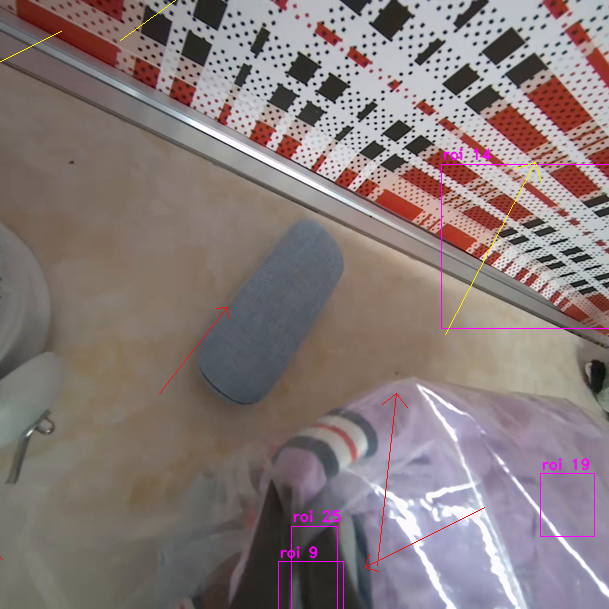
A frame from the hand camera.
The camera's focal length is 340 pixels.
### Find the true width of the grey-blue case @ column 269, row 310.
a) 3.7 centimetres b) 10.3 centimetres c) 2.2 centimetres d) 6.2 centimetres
d

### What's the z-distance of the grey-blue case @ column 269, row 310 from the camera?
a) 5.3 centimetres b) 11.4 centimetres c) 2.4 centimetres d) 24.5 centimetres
d

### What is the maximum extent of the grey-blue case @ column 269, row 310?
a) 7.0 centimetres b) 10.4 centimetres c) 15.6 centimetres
c

